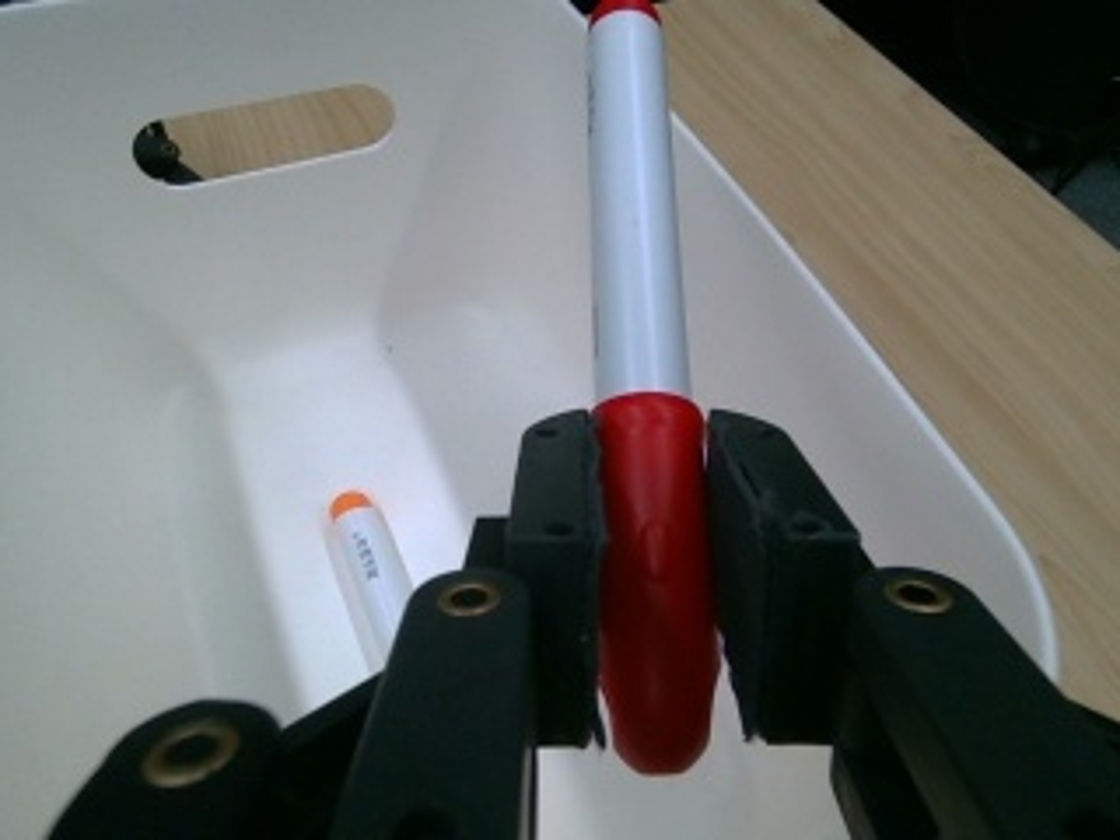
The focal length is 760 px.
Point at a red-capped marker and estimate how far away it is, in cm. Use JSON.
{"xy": [656, 621], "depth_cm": 8.9}
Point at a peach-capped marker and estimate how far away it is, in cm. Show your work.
Location: (358, 533)
Edges: (344, 587), (403, 567)
Size in pixels = sqrt((403 - 344)^2 + (587 - 567)^2) = 62 px
True size: about 2.1 cm
Depth = focal length * true size / size in pixels = 760 * 2.1 / 62 = 25.7 cm
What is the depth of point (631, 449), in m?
0.10
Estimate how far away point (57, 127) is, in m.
0.22
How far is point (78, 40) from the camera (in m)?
0.20
